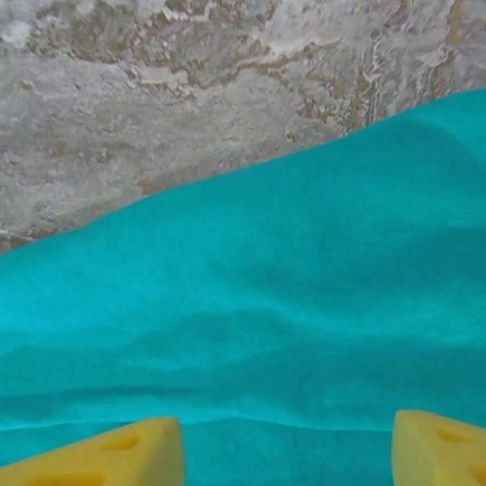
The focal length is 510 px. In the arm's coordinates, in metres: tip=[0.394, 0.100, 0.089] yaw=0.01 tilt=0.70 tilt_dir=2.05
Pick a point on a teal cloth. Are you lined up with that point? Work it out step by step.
Teal cloth: pixel (478, 259)
Going straight down, the gripper lands at: (364, 395)
Offset right in the picture: about 0.035 m
Offset up in the picture: about 0.039 m
Picture right, in the arm's axes = (cos(yaw), sin(yaw)) = (cos(0.01), sin(0.01)) = (1.000, 0.010)
Picture up, in the arm's axes = (-sin(yaw), cos(yaw)) = (-0.010, 1.000)
Move = offset right * picture right + offset up * picture up = 0.035 * (1.000, 0.010) + 0.039 * (-0.010, 1.000) = (0.035, 0.039) m
New position = tip + move = (0.394, 0.100) + (0.035, 0.039) = (0.429, 0.139) m
Length of the move = sqrt(0.035^2 + 0.039^2) = 0.052 m
Lined up (within 0.02 m)? 0.052 >= 0.02, so no
